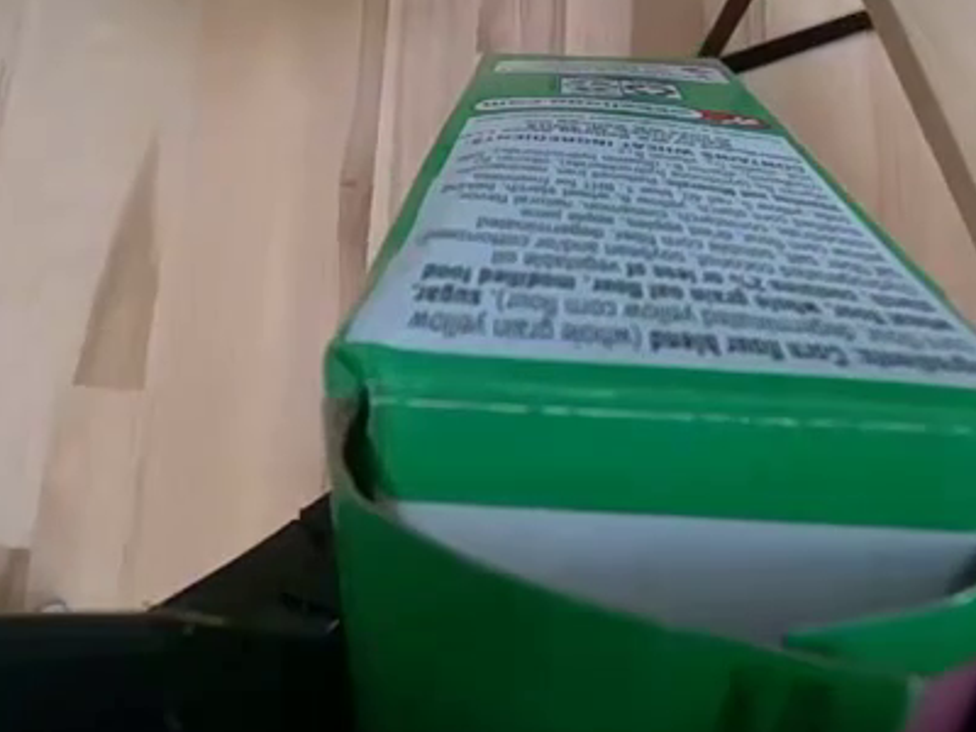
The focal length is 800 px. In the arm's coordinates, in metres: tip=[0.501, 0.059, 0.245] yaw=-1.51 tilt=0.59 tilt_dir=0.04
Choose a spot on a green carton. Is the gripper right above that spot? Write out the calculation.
Green carton: at (701, 477)
Spot straight below the gripper: (606, 446)
Gap right in the picture ≈ 0.000 m
Gap up in the picture ≈ -0.006 m
Picture right, in the arm's axes = (cos(yaw), sin(yaw)) = (cos(-1.51), sin(-1.51)) = (0.061, -0.998)
Picture up, in the arm's axes = (-sin(yaw), cos(yaw)) = (0.998, 0.061)
Move = gap right · picture right + gap up · picture up = 0.000 · (0.061, -0.998) + (-0.006) · (0.998, 0.061) = (-0.006, 0.000) m
Target = tip + move = (0.501, 0.059) + (-0.006, 0.000) = (0.495, 0.059) m
Length of the move = √((-0.006)² + 0.000²) = 0.006 m
Lined up (within 0.02 m)? 0.006 < 0.02, so yes
